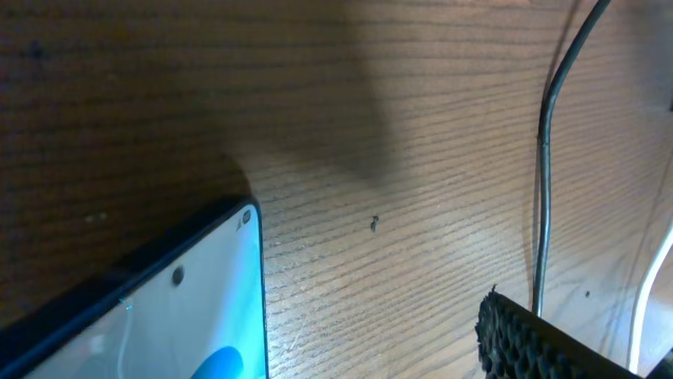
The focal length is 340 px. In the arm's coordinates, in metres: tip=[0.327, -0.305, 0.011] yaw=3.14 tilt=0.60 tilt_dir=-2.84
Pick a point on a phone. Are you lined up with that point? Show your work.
Phone: pixel (160, 319)
Going straight down, the gripper lands at: (300, 276)
Error right in the image ≈ -0.042 m
Error up in the image ≈ 0.016 m (measured parallel to the ground, though from here the point appears below the landing spot)
Image right, in the arm's axes = (cos(yaw), sin(yaw)) = (cos(3.14), sin(3.14)) = (-1.000, 0.002)
Image up, in the arm's axes = (-sin(yaw), cos(yaw)) = (-0.002, -1.000)
Move = error right × image right + error up × image up = -0.042 × (-1.000, 0.002) + 0.016 × (-0.002, -1.000) = (0.042, -0.016) m
Target = tip + move = (0.327, -0.305) + (0.042, -0.016) = (0.369, -0.321) m
Length of the move = √(0.042² + (-0.016)²) = 0.045 m
Lined up (within 0.02 m)? 0.045 ≥ 0.02, so no
